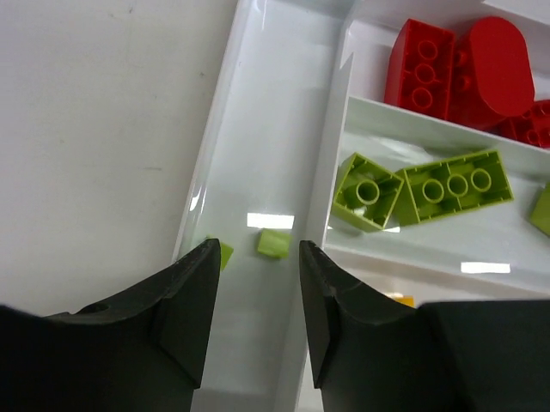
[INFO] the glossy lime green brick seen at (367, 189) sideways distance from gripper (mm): right 55
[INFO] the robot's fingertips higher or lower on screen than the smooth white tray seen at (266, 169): lower
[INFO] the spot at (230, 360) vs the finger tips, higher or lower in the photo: lower
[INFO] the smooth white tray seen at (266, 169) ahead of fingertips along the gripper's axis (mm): 60
